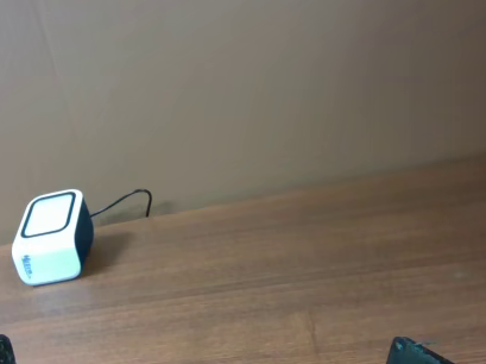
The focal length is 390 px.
The white barcode scanner width?
Options: 18 centimeters | 11 centimeters

11 centimeters

